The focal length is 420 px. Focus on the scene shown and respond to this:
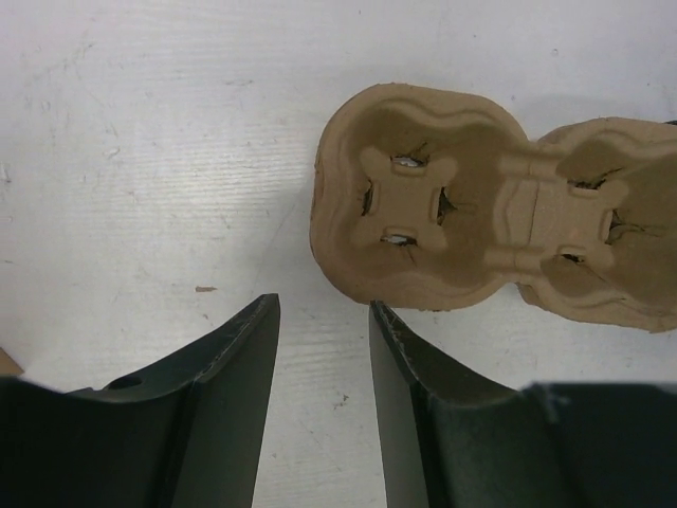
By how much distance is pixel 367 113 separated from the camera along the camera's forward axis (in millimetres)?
195

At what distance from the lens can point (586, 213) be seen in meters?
0.251

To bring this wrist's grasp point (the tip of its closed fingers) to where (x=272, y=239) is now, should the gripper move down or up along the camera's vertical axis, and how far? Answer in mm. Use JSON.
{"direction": "up", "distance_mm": 29}

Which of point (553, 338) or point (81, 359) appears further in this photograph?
point (553, 338)

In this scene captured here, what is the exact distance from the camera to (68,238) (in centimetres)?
23.8

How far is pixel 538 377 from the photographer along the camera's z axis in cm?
28.4

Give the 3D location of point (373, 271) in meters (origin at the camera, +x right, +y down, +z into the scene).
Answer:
(0.018, 0.006, 0.205)

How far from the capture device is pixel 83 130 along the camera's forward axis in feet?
0.759

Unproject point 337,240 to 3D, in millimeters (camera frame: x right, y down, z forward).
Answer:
(1, -9, 199)

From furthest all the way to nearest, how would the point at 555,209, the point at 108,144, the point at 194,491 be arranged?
the point at 108,144 → the point at 555,209 → the point at 194,491

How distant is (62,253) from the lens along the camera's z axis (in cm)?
23.9

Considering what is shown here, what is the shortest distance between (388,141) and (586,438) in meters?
0.204

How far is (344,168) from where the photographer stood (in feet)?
0.630

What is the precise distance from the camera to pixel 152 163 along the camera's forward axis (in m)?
0.238

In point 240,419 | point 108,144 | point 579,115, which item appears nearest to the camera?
point 240,419

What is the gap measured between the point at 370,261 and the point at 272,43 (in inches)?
5.43

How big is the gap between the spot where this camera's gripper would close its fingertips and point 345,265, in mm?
50

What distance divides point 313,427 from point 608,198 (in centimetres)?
23.3

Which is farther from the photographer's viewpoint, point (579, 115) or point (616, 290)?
point (579, 115)

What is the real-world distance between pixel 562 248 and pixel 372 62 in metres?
0.158

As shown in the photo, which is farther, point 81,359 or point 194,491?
point 81,359

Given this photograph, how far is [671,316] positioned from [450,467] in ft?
0.719

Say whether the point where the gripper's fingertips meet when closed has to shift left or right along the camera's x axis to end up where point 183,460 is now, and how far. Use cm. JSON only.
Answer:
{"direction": "left", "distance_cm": 1.8}

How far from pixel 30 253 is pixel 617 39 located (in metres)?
0.379

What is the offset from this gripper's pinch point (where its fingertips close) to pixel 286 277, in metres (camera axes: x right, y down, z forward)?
(-0.026, -0.005, 0.106)

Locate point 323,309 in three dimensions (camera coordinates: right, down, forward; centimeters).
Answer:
(-0.8, 3.2, 26.1)

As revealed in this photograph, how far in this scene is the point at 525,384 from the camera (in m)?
0.283
